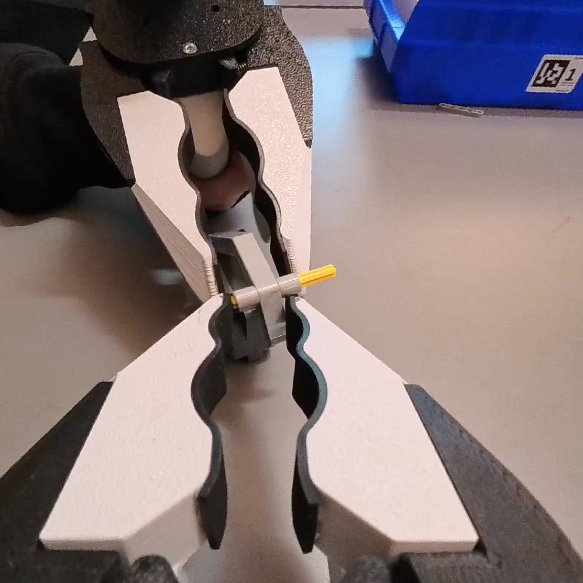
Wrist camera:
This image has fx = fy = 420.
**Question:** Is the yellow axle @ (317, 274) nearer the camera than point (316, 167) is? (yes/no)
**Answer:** Yes

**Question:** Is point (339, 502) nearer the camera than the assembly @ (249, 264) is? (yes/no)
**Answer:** Yes

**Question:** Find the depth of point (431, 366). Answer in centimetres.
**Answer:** The depth is 21.6 centimetres.

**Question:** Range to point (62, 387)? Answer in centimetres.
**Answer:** It's about 18.7 centimetres away.

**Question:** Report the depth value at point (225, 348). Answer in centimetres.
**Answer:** Close to 12.7 centimetres.

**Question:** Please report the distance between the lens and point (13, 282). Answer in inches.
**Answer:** Roughly 9.1 inches from the viewpoint.

